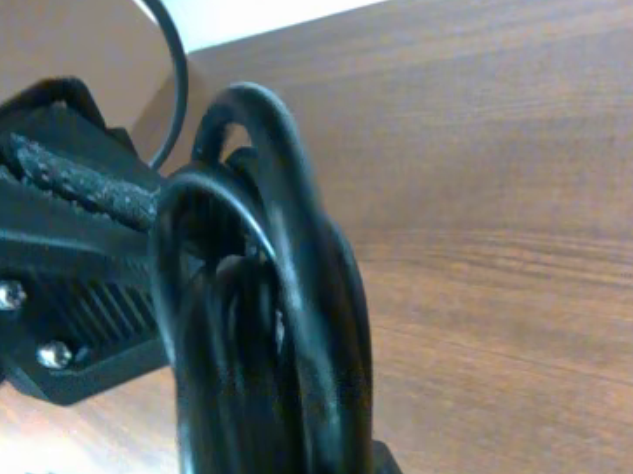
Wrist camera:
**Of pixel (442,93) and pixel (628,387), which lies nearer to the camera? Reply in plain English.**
Of pixel (442,93) and pixel (628,387), nearest the camera position is pixel (628,387).

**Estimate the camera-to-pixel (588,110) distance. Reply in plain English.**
Relative to the camera, pixel (588,110) sits at a depth of 49.9 cm.

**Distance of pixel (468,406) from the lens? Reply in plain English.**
The camera sees pixel (468,406) at a depth of 40.3 cm.

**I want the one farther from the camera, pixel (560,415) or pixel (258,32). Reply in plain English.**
For pixel (560,415) versus pixel (258,32), the deeper object is pixel (258,32).

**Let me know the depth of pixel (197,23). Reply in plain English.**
Pixel (197,23) lies at roughly 104.7 cm from the camera.

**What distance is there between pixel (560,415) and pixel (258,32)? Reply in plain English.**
As the crow flies, pixel (560,415) to pixel (258,32) is 82.9 cm.

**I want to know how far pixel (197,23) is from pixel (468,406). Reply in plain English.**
The 3D distance between pixel (197,23) and pixel (468,406) comes to 88.3 cm.

